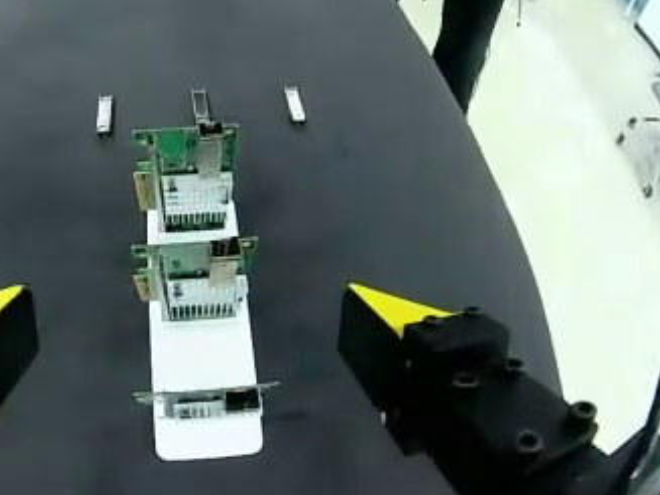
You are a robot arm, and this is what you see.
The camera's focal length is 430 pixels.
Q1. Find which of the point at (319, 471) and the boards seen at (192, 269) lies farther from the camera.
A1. The point at (319, 471) is farther.

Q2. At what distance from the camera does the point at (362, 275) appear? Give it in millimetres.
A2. Around 388mm.

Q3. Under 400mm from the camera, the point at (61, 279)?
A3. yes

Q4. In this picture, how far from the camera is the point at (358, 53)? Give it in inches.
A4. Roughly 20.4in.

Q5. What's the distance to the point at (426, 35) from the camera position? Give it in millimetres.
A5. Roughly 1910mm from the viewpoint.

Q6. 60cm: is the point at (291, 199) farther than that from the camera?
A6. no

